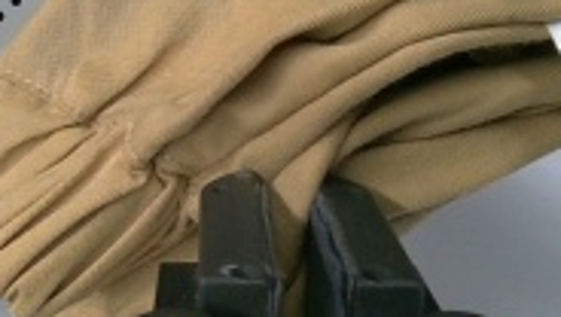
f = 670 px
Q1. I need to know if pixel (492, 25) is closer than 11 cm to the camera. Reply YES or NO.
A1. YES

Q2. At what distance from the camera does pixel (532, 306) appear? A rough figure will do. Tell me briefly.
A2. Approximately 26 cm.

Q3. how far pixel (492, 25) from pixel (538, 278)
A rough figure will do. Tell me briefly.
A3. Best guess: 20 cm.

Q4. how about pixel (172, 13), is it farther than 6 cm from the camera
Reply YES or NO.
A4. YES

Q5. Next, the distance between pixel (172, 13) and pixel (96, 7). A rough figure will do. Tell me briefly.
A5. About 2 cm, straight-line.

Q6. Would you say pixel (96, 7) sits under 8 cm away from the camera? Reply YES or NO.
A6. NO

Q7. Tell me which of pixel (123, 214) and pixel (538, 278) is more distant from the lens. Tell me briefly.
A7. Pixel (538, 278), by depth.

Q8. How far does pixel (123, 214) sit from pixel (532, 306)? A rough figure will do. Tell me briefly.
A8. Somewhere around 20 cm.

